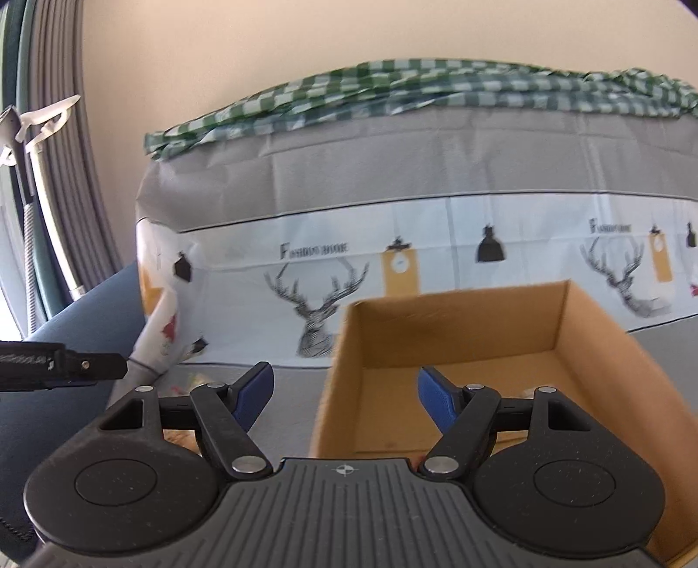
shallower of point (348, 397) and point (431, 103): point (348, 397)
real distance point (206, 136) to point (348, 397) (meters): 0.553
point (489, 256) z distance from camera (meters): 0.539
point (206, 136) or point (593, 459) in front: point (593, 459)
